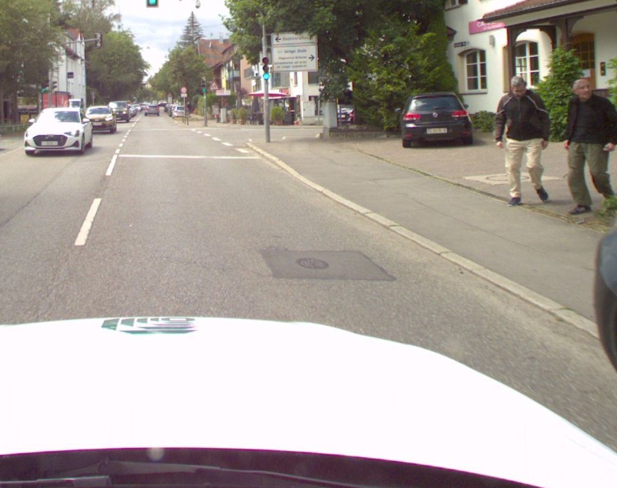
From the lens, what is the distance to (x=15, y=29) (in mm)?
24742

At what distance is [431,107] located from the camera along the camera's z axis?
16307 mm

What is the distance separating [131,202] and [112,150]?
9.78 m

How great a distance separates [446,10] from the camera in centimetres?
2178

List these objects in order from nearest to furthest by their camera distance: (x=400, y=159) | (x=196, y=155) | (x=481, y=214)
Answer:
(x=481, y=214)
(x=400, y=159)
(x=196, y=155)

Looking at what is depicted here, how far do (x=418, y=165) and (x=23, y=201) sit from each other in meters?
8.67

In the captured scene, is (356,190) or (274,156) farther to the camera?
(274,156)

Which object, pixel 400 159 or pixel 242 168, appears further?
pixel 400 159

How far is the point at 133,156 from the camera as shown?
15.6m

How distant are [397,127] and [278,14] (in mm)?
5527

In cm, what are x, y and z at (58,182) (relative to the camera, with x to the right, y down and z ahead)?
(-481, -103, 1059)

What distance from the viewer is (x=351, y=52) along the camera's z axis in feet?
70.5

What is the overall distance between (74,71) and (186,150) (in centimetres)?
5566

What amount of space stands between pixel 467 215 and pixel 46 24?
948 inches

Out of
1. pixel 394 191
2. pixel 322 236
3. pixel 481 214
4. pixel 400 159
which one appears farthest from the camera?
pixel 400 159

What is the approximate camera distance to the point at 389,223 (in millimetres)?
8049

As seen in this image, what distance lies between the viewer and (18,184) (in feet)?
33.4

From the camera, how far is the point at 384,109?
2046 centimetres

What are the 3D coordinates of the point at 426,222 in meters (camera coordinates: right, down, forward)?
(1.40, -0.31, 8.08)

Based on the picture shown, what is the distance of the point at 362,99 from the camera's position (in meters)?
20.8

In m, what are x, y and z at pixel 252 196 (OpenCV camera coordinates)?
(-0.94, -0.75, 10.06)

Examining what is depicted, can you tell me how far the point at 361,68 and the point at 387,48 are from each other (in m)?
1.09

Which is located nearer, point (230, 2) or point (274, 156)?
point (274, 156)
